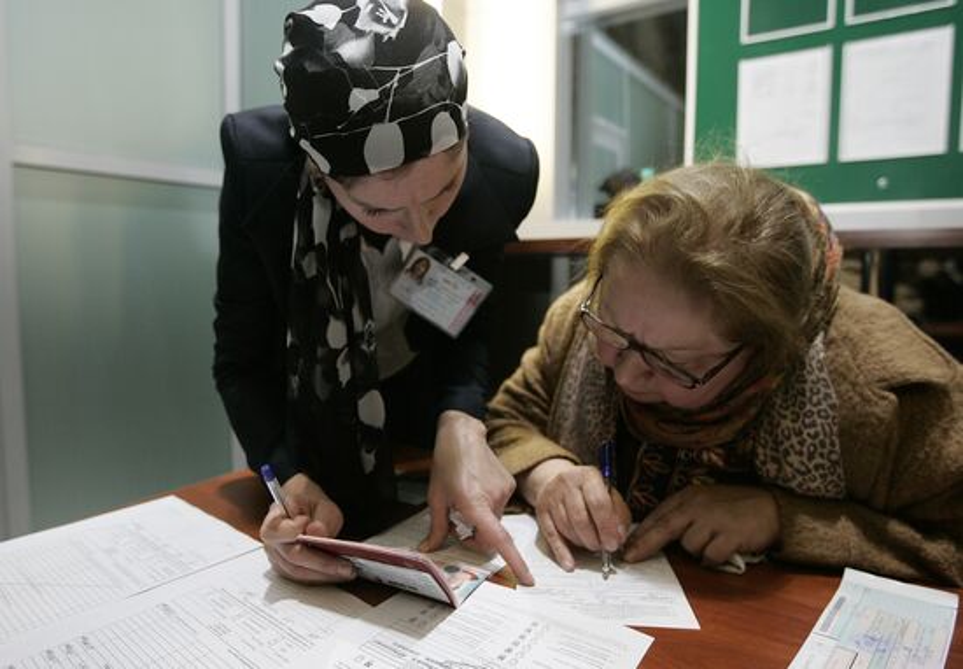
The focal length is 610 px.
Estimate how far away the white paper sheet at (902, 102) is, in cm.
127.0
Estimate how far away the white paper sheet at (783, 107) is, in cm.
140.1
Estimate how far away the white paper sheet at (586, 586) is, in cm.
71.4
